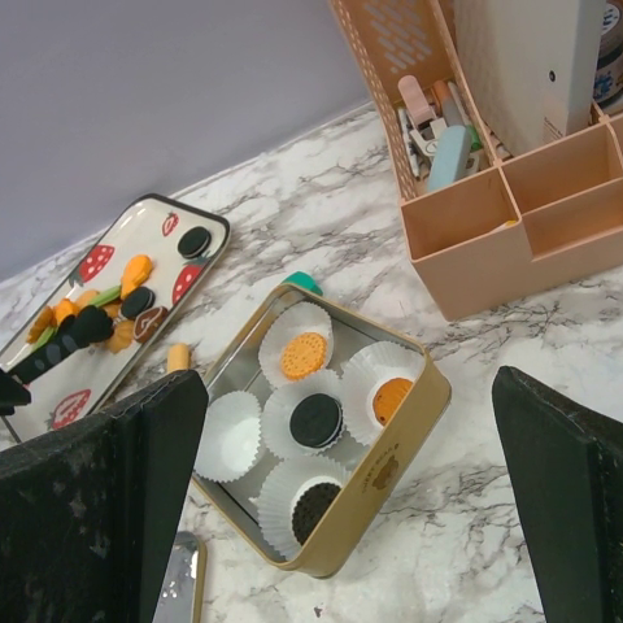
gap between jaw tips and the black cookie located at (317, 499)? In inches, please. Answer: About 11 inches.
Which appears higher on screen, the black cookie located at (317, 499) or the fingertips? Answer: The fingertips.
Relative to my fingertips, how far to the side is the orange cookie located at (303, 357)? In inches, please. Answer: Left by 2 inches.
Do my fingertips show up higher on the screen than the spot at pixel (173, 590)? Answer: Yes.
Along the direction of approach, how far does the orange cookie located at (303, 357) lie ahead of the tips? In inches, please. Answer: About 7 inches.
